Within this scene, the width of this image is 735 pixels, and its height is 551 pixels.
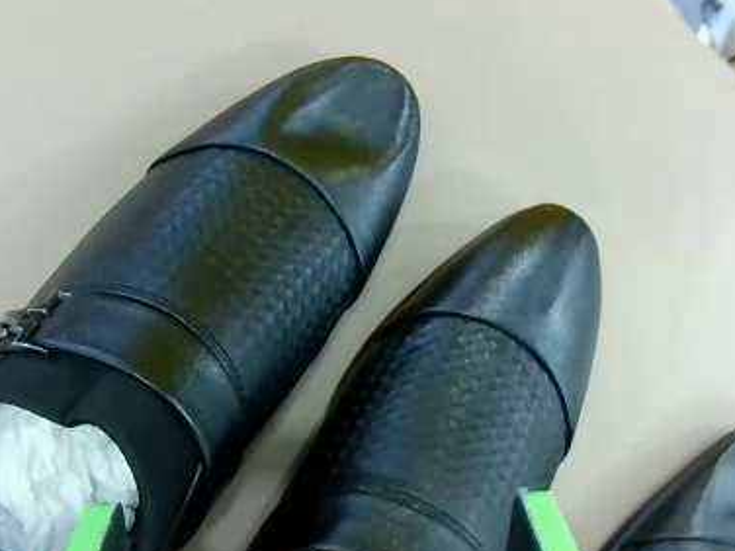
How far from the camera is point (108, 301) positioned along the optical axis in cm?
17.6

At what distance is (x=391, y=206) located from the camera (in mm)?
247

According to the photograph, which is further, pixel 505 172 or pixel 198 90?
pixel 505 172

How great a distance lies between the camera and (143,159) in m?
0.261

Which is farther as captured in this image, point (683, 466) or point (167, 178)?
point (683, 466)

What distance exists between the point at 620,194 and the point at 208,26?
0.638 ft

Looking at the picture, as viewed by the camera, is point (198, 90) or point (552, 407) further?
point (198, 90)

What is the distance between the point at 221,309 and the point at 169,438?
43mm

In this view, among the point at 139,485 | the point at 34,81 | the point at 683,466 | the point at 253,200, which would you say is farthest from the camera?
the point at 683,466

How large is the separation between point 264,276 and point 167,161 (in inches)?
2.47

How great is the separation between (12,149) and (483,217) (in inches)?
7.52

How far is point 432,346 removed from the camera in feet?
0.741

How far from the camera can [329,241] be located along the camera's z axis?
223mm

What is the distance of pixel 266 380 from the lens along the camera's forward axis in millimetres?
198

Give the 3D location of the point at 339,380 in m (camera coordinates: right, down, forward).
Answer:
(-0.010, 0.038, 0.257)

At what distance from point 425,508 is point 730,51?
5.070 feet

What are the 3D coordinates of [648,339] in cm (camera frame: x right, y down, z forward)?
(12.5, 2.7, 29.8)

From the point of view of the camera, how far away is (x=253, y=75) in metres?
0.278

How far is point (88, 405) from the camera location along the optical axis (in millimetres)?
153

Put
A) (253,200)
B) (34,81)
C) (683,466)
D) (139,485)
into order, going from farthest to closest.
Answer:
(683,466), (34,81), (253,200), (139,485)

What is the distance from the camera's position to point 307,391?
0.848 ft

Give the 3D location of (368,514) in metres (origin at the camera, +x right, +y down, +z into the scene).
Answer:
(0.001, 0.062, 0.177)

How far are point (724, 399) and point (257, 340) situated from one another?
230 millimetres
